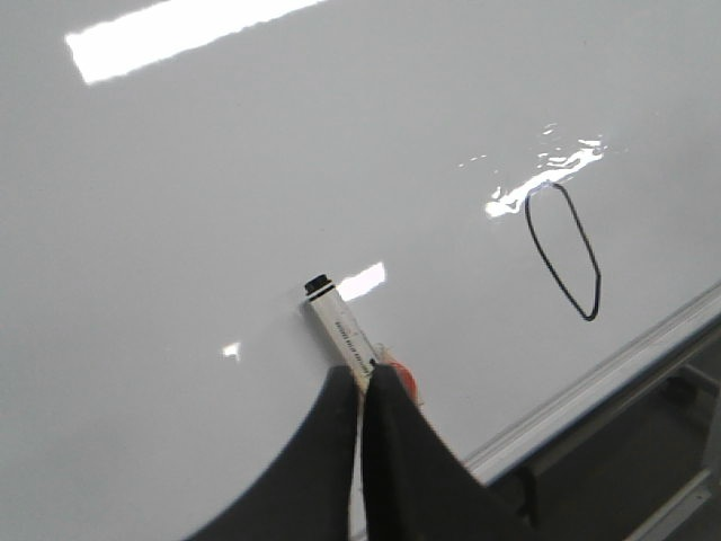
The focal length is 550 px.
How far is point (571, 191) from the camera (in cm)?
35.0
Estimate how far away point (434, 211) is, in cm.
31.8
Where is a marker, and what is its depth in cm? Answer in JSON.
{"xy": [339, 321], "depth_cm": 28.3}
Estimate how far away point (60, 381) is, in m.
0.248
